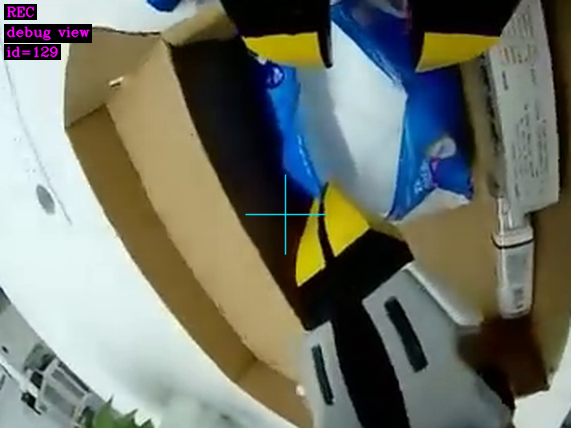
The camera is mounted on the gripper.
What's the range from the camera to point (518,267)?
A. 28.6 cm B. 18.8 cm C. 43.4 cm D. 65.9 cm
B
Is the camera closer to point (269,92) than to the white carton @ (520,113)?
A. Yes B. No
B
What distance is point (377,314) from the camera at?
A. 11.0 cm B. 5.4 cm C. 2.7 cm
A
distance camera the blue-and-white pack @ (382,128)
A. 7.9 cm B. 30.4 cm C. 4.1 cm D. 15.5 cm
D
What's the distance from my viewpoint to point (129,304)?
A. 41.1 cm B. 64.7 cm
A
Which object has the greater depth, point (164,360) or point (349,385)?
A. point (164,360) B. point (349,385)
A
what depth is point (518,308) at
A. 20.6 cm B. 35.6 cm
A
